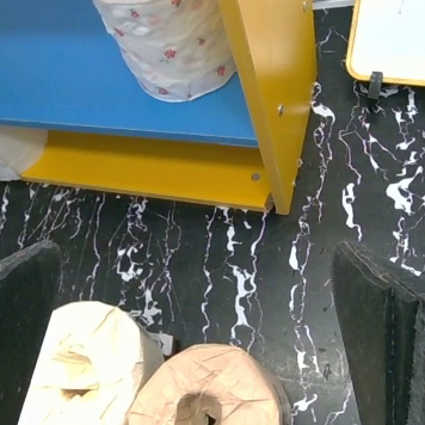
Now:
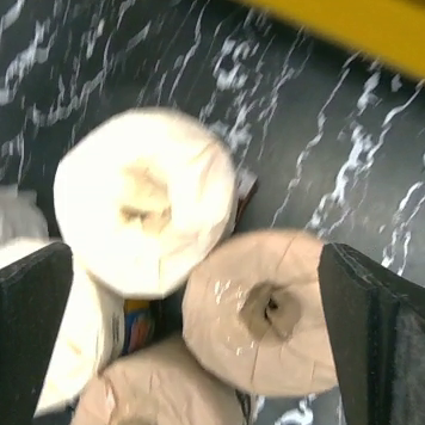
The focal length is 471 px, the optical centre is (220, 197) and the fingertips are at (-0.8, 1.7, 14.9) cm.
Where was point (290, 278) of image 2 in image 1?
[201, 381]
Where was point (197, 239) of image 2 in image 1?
[123, 385]
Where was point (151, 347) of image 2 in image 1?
out of view
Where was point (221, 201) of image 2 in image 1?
[132, 348]
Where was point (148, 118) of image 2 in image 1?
[61, 310]
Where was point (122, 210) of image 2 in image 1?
[62, 392]
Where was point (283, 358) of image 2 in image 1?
out of view
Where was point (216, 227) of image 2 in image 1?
[135, 369]
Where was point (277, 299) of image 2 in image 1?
[211, 412]
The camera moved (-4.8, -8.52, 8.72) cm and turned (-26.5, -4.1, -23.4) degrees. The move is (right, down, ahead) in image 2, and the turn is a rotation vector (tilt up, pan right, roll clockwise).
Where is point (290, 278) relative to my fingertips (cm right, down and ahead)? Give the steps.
Same point in image 1: (201, 381)
Lens distortion: small
Without the rotation = (201, 381) rotated by (26.5, 4.1, 23.4) degrees = (210, 146)
Disparity in y = 146 − 278 = -132 px
Pixels from centre = 146 − 197 = -51 px
Depth = (focal length × move down − pixels from centre × move ahead) ÷ disparity = (471 × (-8.52) − (-51) × 8.72) ÷ (-132) = (-4012.92 − (-444.72)) ÷ (-132) = -3568.2 ÷ (-132) = 27.0 cm
Right of the camera = (x − centre x) × depth ÷ focal length = (290 − 220) × 27.0 ÷ 471 = 4.0 cm
Down from the camera = (y − centre y) × depth ÷ focal length = (278 − 197) × 27.0 ÷ 471 = 4.6 cm
Offset = (right, down, depth) − fingertips = (4.0, 4.6, 27.0) − (-0.8, 1.7, 14.9) = (4.8, 2.9, 12.1) cm
Is that point where the fingertips would close? no
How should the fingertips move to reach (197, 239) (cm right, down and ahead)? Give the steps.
Same point in image 1: (123, 385)
Lens distortion: small
Without the rotation = (123, 385) rotated by (26.5, 4.1, 23.4) degrees = (142, 119)
Disparity in y = 119 − 239 = -120 px
Pixels from centre = 119 − 197 = -78 px
Depth = (focal length × move down − pixels from centre × move ahead) ÷ disparity = (471 × (-8.52) − (-78) × 8.72) ÷ (-120) = (-4012.92 − (-680.16)) ÷ (-120) = -3332.76 ÷ (-120) = 27.8 cm
Right of the camera = (x − centre x) × depth ÷ focal length = (197 − 220) × 27.8 ÷ 471 = -1.4 cm
Down from the camera = (y − centre y) × depth ÷ focal length = (239 − 197) × 27.8 ÷ 471 = 2.5 cm
Offset = (right, down, depth) − fingertips = (-1.4, 2.5, 27.8) − (-0.8, 1.7, 14.9) = (-0.6, 0.8, 12.9) cm
Is that point where the fingertips would close? no
